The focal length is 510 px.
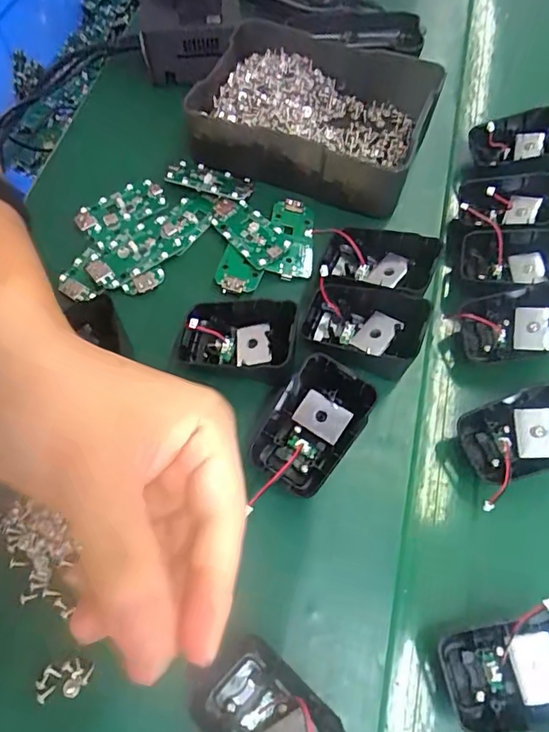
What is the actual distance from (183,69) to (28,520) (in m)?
0.357

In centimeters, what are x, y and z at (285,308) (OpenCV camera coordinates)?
(0.6, -3.3, 29.4)

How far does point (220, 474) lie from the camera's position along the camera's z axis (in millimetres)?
179

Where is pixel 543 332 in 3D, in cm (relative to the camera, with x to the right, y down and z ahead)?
(16.3, -2.0, 31.7)

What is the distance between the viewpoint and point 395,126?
1.278ft

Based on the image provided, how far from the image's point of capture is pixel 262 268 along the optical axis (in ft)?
1.108

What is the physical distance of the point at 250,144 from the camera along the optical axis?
351 mm

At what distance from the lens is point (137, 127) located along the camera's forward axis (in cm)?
44.1

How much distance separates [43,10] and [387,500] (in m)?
0.900

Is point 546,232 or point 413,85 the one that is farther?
point 413,85

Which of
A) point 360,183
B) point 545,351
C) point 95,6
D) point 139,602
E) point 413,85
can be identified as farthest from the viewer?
point 95,6

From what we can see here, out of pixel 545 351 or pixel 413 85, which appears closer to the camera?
pixel 545 351

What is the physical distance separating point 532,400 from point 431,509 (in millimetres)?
84

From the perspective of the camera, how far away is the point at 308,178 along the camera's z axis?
360mm

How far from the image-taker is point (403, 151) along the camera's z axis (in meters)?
0.383

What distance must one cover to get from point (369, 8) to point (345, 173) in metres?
0.205

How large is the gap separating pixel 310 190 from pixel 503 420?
0.201 meters

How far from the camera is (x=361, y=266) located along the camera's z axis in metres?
0.330

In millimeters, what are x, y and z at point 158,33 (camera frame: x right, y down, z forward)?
(-92, -264, 407)

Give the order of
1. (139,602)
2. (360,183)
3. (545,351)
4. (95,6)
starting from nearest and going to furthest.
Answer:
(139,602) < (545,351) < (360,183) < (95,6)

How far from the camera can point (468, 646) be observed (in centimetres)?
25.0

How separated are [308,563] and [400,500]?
6.1cm

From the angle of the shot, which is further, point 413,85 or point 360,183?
point 413,85
